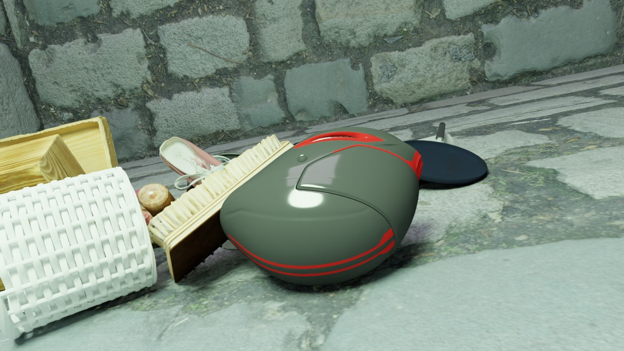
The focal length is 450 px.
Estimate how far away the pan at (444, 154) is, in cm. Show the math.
Opposite edges: (441, 122), (474, 183)
Physical size parallel to the image plane ≈ 15.1 cm
Apparent size = √((474 − 441)² + (183 − 122)²) = 69 px
Distance = focal length × physical size ÷ apparent size = 450 × 15.1 ÷ 69 = 98.5 cm
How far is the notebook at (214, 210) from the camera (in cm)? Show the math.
Opposite edges: (166, 256), (292, 147)
Physical size parallel to the image plane ≈ 24.2 cm
Apparent size = √((292 − 166)² + (256 − 147)²) = 167 px
Distance = focal length × physical size ÷ apparent size = 450 × 24.2 ÷ 167 = 65.2 cm
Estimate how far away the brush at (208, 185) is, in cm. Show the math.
Opposite edges: (151, 240), (276, 137)
Physical size parallel to the image plane ≈ 25.4 cm
Apparent size = √((276 − 151)² + (240 − 137)²) = 162 px
Distance = focal length × physical size ÷ apparent size = 450 × 25.4 ÷ 162 = 70.6 cm
